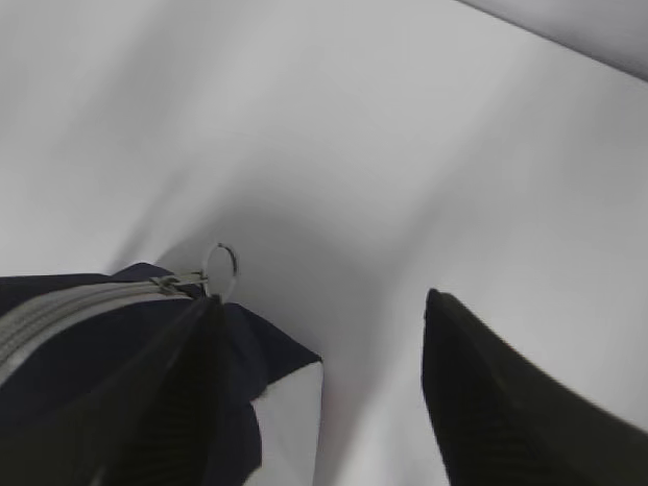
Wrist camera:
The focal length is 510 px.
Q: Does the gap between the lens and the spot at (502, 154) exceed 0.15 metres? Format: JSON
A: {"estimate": true}
